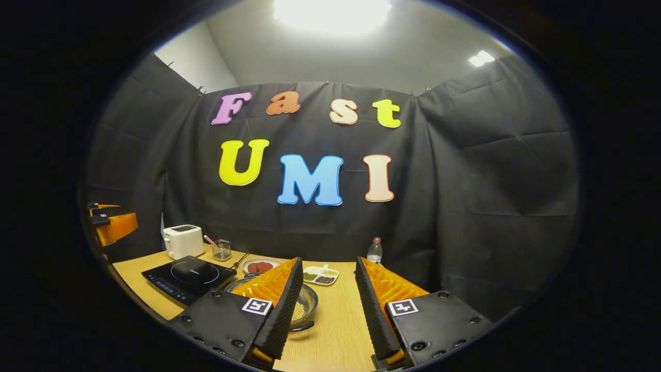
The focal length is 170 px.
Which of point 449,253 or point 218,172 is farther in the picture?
point 218,172

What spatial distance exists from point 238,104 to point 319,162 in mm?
827

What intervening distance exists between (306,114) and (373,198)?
0.72 meters

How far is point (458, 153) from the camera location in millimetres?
678

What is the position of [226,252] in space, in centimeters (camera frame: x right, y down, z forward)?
(-53.6, 36.0, 66.6)

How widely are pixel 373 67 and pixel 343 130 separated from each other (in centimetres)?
135.8

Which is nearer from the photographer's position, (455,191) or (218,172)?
(455,191)

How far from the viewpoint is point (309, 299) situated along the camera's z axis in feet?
1.34

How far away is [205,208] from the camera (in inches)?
32.24

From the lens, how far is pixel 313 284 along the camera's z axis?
0.56 metres

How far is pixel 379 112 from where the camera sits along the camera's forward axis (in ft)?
3.27

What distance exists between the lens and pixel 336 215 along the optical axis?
888 mm

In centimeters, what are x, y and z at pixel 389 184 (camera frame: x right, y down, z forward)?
(33.6, -3.8, 92.3)

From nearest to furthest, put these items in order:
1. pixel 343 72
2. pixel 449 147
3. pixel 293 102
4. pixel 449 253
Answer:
1. pixel 449 253
2. pixel 449 147
3. pixel 293 102
4. pixel 343 72

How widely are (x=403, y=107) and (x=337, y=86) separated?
1.728ft

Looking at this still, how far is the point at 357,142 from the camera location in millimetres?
950

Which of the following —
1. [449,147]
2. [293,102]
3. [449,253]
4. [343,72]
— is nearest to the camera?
[449,253]

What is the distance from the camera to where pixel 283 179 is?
891 mm

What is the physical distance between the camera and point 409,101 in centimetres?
101.6

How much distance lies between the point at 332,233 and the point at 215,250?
2.091 ft

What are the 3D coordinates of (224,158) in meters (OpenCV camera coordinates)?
(-0.670, -0.220, 0.864)

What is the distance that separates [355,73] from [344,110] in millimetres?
1249

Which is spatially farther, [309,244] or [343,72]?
[343,72]
